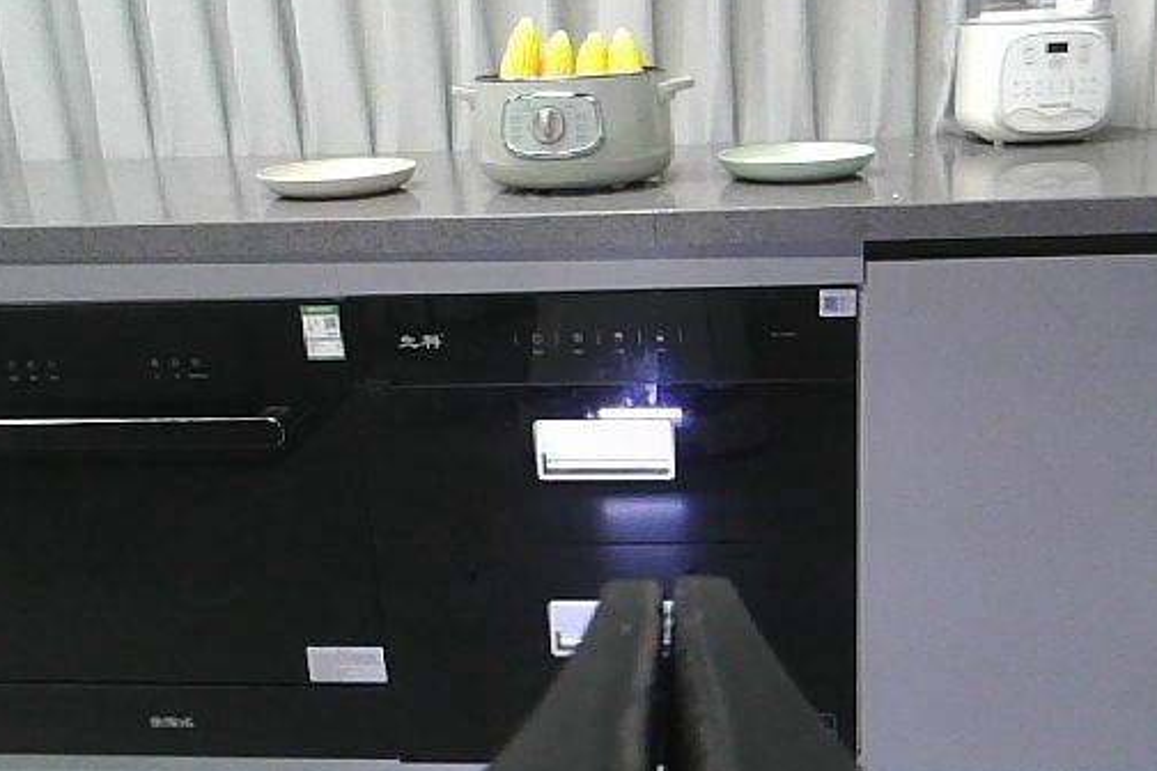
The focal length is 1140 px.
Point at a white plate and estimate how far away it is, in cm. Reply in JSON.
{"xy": [361, 175], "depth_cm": 139.2}
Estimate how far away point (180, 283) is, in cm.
129.5
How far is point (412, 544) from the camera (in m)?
1.383
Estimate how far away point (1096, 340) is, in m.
1.231
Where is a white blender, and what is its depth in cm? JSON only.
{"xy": [1034, 47], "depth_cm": 153.2}
